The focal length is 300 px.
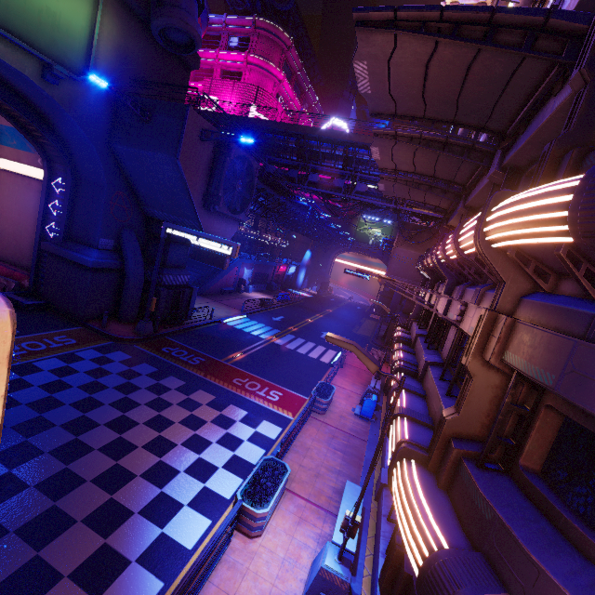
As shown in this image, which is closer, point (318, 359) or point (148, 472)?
point (148, 472)

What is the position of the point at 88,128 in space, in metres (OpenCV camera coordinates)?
(-11.13, -9.00, 15.87)

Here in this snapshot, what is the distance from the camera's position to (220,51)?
142ft

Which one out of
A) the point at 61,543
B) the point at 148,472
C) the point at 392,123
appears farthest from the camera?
the point at 392,123

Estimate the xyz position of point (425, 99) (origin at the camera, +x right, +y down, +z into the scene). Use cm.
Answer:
(349, -543, 813)

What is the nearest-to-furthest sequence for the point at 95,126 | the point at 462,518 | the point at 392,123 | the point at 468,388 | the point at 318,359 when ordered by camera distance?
the point at 462,518 → the point at 468,388 → the point at 95,126 → the point at 318,359 → the point at 392,123

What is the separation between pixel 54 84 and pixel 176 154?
18.8 feet

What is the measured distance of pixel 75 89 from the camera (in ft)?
48.5

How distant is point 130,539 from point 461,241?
1055cm

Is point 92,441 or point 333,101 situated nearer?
point 92,441

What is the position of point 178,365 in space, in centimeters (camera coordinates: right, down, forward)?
(-669, 383, 1667)

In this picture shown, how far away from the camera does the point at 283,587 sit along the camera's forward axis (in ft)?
23.5

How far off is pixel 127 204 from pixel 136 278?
4.84 meters

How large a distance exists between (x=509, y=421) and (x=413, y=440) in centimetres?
212

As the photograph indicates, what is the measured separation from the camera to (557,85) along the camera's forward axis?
5.90 m

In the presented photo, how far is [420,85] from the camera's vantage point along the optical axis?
7.65m

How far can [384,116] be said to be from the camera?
958cm

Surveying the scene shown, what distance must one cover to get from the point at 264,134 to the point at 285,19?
1044 inches

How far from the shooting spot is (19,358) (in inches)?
525

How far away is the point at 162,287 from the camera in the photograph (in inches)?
821

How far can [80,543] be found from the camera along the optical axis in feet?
23.1

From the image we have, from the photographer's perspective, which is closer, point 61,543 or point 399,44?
point 399,44

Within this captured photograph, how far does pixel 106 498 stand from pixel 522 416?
402 inches
